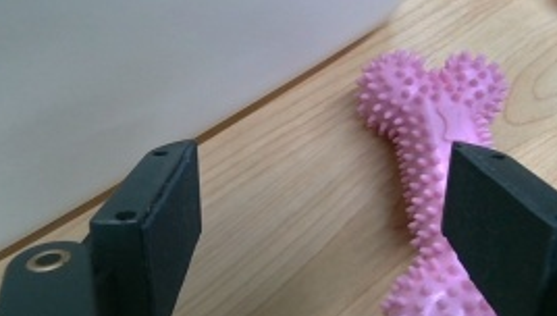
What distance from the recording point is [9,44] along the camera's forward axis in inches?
3.91

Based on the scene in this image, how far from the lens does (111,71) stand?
12.5 centimetres

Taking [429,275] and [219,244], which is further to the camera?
[219,244]

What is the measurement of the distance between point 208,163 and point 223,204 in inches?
0.76

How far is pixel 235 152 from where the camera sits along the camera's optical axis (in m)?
0.183

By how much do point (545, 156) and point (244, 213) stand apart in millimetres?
125

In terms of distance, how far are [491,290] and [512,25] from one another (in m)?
0.185

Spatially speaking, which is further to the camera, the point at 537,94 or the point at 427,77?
the point at 537,94

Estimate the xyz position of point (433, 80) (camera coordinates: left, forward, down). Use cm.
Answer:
(-5.8, 16.8, -2.9)

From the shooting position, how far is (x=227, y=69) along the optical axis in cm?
15.8

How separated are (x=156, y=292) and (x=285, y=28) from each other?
11.5cm

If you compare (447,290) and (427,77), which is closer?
(447,290)

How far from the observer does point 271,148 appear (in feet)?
0.603

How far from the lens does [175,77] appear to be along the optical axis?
144 millimetres

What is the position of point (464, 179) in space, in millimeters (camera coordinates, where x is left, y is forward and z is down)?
(-38, 91, 4)

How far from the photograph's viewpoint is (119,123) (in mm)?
143

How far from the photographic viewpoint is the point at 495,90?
169 millimetres

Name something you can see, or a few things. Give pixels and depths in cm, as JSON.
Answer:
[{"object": "pink spiked bone toy", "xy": [429, 121], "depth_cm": 15.9}, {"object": "white bin", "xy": [98, 32], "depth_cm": 11.2}]
